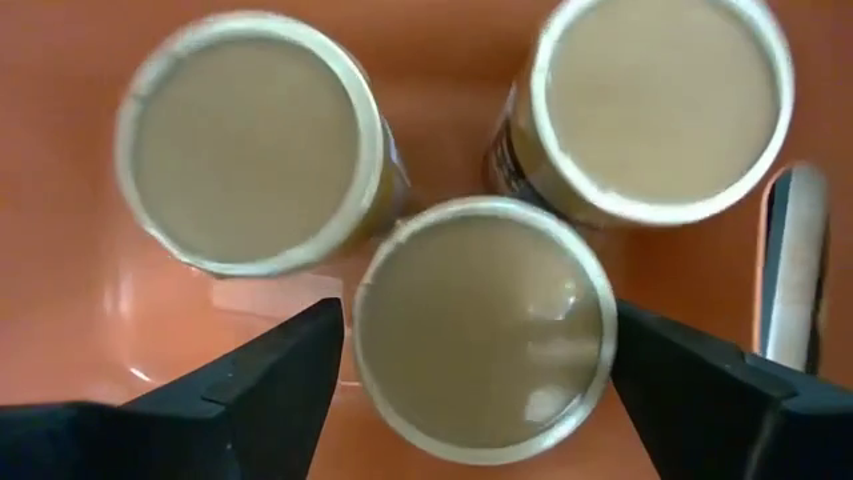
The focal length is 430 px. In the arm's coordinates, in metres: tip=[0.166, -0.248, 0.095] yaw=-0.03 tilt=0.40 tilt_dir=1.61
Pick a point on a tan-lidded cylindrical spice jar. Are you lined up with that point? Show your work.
Tan-lidded cylindrical spice jar: pixel (483, 328)
Going straight down, the gripper lands at: (475, 315)
Gap right in the picture ≈ 0.000 m
Gap up in the picture ≈ -0.001 m
Picture right, in the arm's axes = (cos(yaw), sin(yaw)) = (cos(-0.03), sin(-0.03)) = (1.000, -0.030)
Picture up, in the arm's axes = (-sin(yaw), cos(yaw)) = (0.030, 1.000)
Move = gap right × picture right + gap up × picture up = 0.000 × (1.000, -0.030) + (-0.001) × (0.030, 1.000) = (0.000, -0.001) m
New position = tip + move = (0.166, -0.248) + (0.000, -0.001) = (0.166, -0.249) m
Length of the move = √(0.000² + (-0.001)²) = 0.001 m
Lined up (within 0.02 m)? 0.001 < 0.02, so yes
